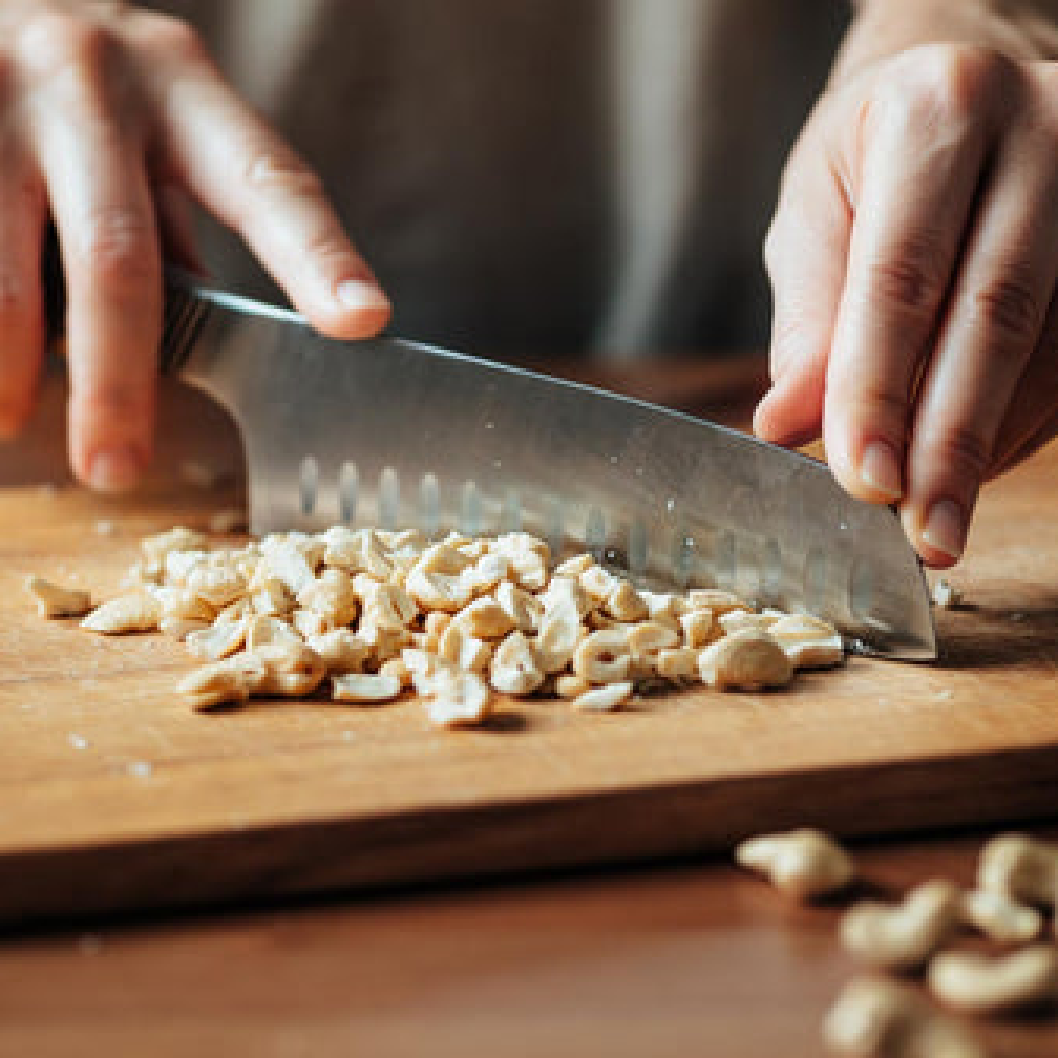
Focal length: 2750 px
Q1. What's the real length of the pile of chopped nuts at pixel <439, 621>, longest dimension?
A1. Looks like 7.1 inches.

